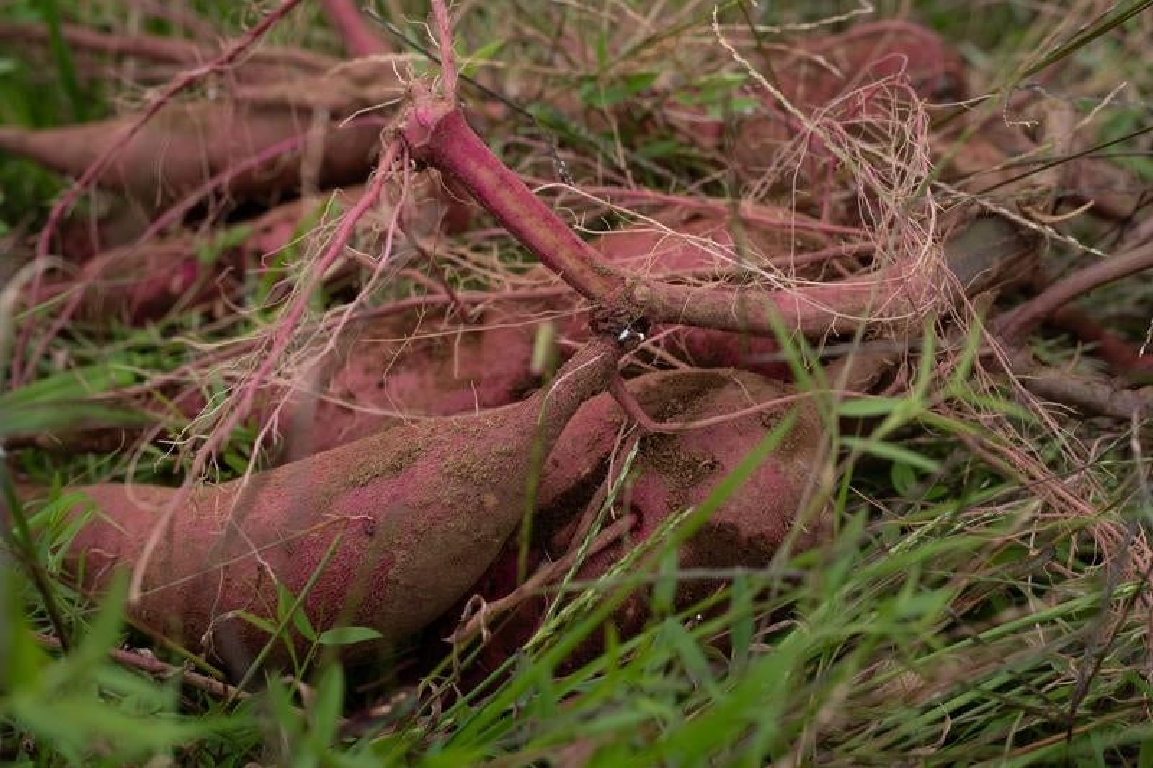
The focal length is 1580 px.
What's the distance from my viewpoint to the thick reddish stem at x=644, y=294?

47.5 centimeters

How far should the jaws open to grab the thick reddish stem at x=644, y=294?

1.4 centimeters

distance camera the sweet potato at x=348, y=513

49.1 centimeters

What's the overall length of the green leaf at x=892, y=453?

2.7 centimeters

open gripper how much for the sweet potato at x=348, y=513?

6.2 centimeters

